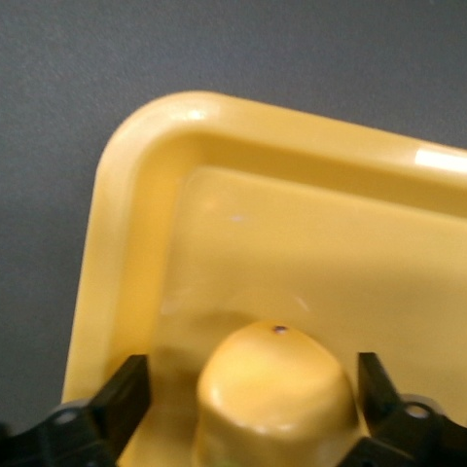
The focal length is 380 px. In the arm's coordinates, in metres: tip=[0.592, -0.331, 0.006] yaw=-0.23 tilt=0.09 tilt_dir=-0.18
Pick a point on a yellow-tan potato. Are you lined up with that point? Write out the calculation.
Yellow-tan potato: at (275, 390)
Spot straight below the gripper: (254, 380)
Error right in the picture: about 0.007 m
Error up in the picture: about 0.011 m, ignoring height (the point only appears below the landing spot because of the viewpoint)
Picture right, in the arm's axes = (cos(yaw), sin(yaw)) = (cos(-0.23), sin(-0.23)) = (0.974, -0.228)
Picture up, in the arm's axes = (-sin(yaw), cos(yaw)) = (0.228, 0.974)
Move = error right * picture right + error up * picture up = 0.007 * (0.974, -0.228) + 0.011 * (0.228, 0.974) = (0.009, 0.009) m
Target = tip + move = (0.592, -0.331) + (0.009, 0.009) = (0.601, -0.322) m
Length of the move = sqrt(0.009^2 + 0.009^2) = 0.013 m
Lined up (within 0.02 m)? 0.013 < 0.02, so yes
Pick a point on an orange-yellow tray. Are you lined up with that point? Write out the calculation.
Orange-yellow tray: at (140, 244)
Spot straight below the gripper: (254, 380)
Error right in the picture: about -0.044 m
Error up in the picture: about 0.061 m
Picture right, in the arm's axes = (cos(yaw), sin(yaw)) = (cos(-0.23), sin(-0.23)) = (0.974, -0.228)
Picture up, in the arm's axes = (-sin(yaw), cos(yaw)) = (0.228, 0.974)
Move = error right * picture right + error up * picture up = -0.044 * (0.974, -0.228) + 0.061 * (0.228, 0.974) = (-0.029, 0.069) m
Target = tip + move = (0.592, -0.331) + (-0.029, 0.069) = (0.563, -0.262) m
Length of the move = sqrt((-0.029)^2 + 0.069^2) = 0.075 m
Lined up (within 0.02 m)? 0.075 >= 0.02, so no
